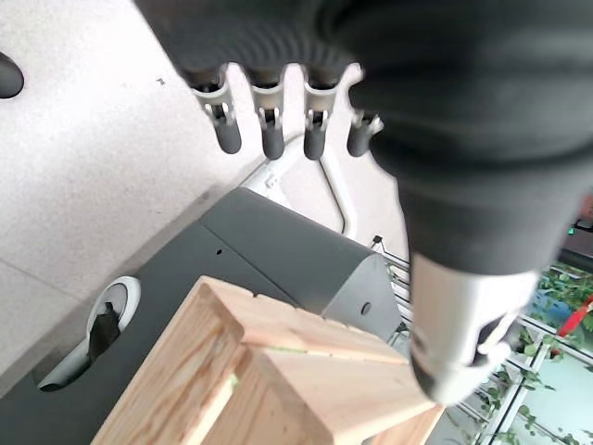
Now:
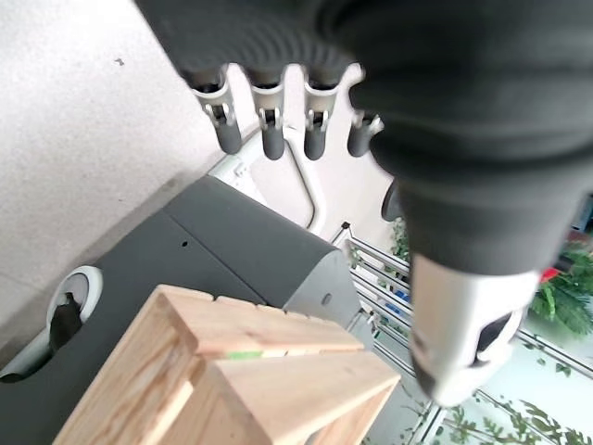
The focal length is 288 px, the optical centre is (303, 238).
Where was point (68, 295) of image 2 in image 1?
[107, 305]
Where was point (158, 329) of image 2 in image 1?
[202, 319]
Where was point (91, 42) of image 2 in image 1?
[136, 64]
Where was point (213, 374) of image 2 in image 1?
[261, 362]
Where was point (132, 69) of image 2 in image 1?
[171, 87]
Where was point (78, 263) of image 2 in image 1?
[118, 274]
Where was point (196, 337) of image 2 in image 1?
[242, 325]
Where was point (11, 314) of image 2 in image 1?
[54, 324]
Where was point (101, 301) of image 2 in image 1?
[139, 310]
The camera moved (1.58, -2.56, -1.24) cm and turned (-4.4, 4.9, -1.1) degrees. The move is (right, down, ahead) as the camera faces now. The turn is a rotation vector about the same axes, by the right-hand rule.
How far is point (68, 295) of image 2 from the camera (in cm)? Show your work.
Same point in image 1: (107, 305)
Lens distortion: small
Without the rotation = (107, 305) rotated by (4.4, -4.9, 1.1) degrees = (71, 281)
Parallax in y = 281 - 295 = -14 px
Pixels from centre = 281 - 238 = 43 px
Depth = (focal length · move down - pixels from centre · move ahead) / parallax = (288 · (-2.56) - 43 · (-1.24)) / (-14) = (-737.28 - (-53.32)) / (-14) = -683.96 / (-14) = 48.9 cm
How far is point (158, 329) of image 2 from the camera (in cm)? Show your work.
Same point in image 1: (202, 319)
Lens distortion: small
Without the rotation = (202, 319) rotated by (4.4, -4.9, 1.1) degrees = (174, 296)
Parallax in y = 296 - 329 = -33 px
Pixels from centre = 296 - 238 = 58 px
Depth = (focal length · move down - pixels from centre · move ahead) / parallax = (288 · (-2.56) - 58 · (-1.24)) / (-33) = (-737.28 - (-71.92)) / (-33) = -665.36 / (-33) = 20.2 cm
